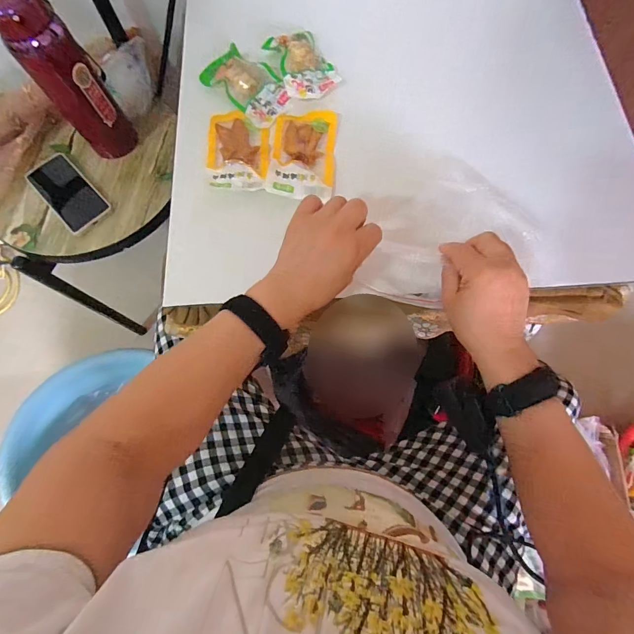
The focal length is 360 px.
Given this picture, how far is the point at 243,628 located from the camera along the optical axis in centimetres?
18.5

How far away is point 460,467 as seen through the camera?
0.467 metres

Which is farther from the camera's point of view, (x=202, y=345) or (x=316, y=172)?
(x=316, y=172)

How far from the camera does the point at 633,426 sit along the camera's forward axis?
0.763 metres

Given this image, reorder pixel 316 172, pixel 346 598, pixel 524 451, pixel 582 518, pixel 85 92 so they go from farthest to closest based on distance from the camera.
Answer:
pixel 85 92 → pixel 316 172 → pixel 524 451 → pixel 582 518 → pixel 346 598

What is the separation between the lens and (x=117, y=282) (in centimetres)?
72.3

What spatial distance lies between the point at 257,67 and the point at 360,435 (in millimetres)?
577

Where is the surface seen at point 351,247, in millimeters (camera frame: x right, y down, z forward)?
(31, -63, 328)

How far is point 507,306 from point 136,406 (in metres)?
0.319

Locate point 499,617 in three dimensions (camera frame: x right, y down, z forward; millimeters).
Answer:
(108, 179, 215)

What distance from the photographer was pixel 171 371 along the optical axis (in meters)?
0.277

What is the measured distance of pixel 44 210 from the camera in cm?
58.7

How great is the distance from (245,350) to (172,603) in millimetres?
172

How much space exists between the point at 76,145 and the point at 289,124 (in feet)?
1.419

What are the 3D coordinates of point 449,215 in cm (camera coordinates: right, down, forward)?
(16.0, -12.2, 43.8)

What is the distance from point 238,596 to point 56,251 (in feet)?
1.952

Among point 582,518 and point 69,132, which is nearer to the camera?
point 582,518

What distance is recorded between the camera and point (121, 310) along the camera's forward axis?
2.480 ft

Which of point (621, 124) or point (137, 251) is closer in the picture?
point (621, 124)

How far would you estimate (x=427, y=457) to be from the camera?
484mm

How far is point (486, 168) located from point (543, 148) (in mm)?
78

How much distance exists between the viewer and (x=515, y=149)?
563 millimetres

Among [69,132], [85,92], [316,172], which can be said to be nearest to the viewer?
[316,172]
